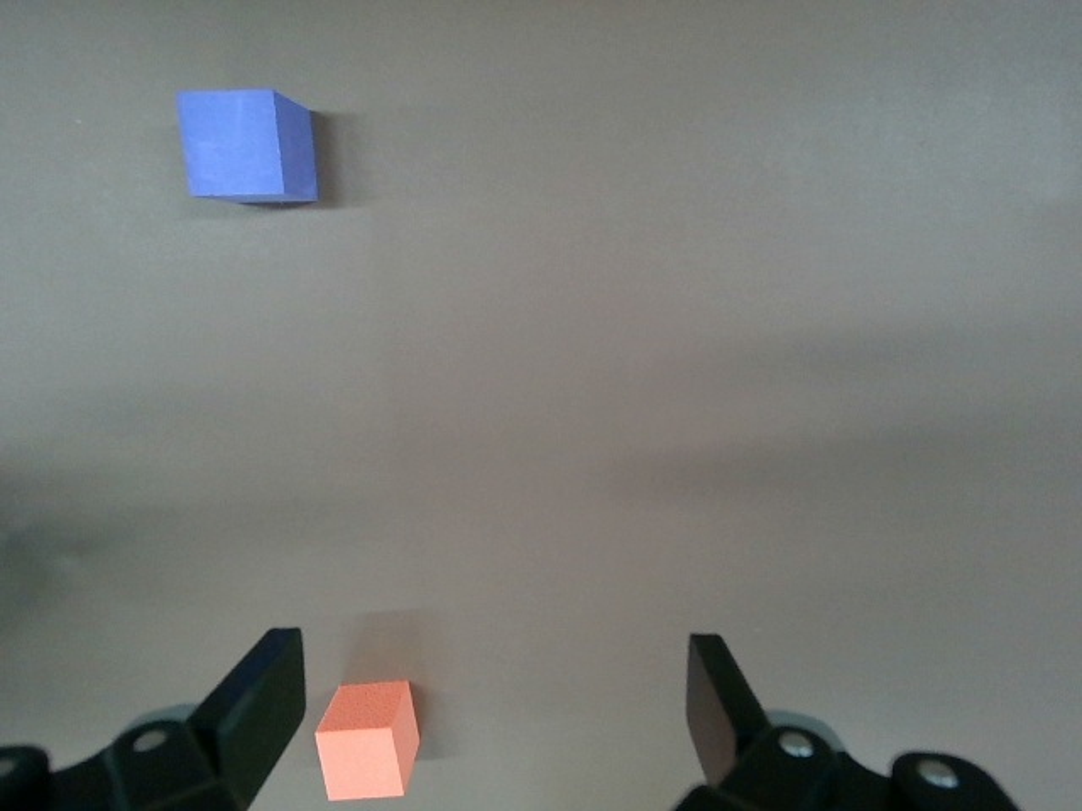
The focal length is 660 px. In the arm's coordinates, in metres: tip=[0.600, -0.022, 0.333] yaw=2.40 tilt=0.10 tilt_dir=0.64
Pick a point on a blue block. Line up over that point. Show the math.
Blue block: pixel (245, 139)
Going straight down, the gripper lands at: (534, 394)
Error right in the image ~ -0.171 m
Error up in the image ~ 0.172 m
Image right, in the arm's axes = (cos(yaw), sin(yaw)) = (cos(2.40), sin(2.40)) = (-0.737, 0.675)
Image up, in the arm's axes = (-sin(yaw), cos(yaw)) = (-0.675, -0.737)
Move = error right * image right + error up * image up = -0.171 * (-0.737, 0.675) + 0.172 * (-0.675, -0.737) = (0.010, -0.242) m
Goal = tip + move = (0.600, -0.022) + (0.010, -0.242) = (0.610, -0.264) m
Distance to move = sqrt(0.010**2 + (-0.242)**2) = 0.242 m
Lined up before the move (within 0.02 m)? 0.242 >= 0.02, so no
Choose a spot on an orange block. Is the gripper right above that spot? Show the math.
Orange block: pixel (366, 734)
Going straight down, the gripper lands at: (534, 394)
Error right in the image ~ -0.132 m
Error up in the image ~ -0.254 m
Image right, in the arm's axes = (cos(yaw), sin(yaw)) = (cos(2.40), sin(2.40)) = (-0.737, 0.675)
Image up, in the arm's axes = (-sin(yaw), cos(yaw)) = (-0.675, -0.737)
Move = error right * image right + error up * image up = -0.132 * (-0.737, 0.675) + (-0.254) * (-0.675, -0.737) = (0.269, 0.098) m
Goal = tip + move = (0.600, -0.022) + (0.269, 0.098) = (0.869, 0.076) m
Distance to move = sqrt(0.269**2 + 0.098**2) = 0.286 m
Lined up (within 0.02 m)? 0.286 >= 0.02, so no
